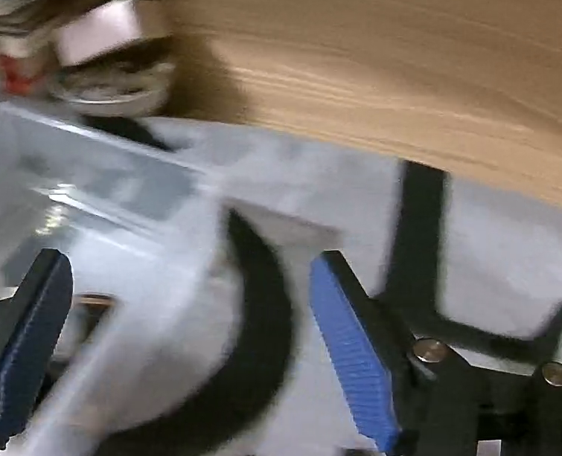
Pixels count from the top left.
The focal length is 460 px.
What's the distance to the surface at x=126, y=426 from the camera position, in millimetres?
Roughly 209 mm from the viewpoint.
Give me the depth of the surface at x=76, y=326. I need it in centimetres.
Roughly 24.2 cm from the viewpoint.
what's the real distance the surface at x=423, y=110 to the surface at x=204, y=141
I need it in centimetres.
I'd say 19.3 cm.
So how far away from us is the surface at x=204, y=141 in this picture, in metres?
That's 0.358 m.
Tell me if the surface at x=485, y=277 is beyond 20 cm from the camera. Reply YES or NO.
YES
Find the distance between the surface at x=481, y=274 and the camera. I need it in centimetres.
Close to 29.9 cm.
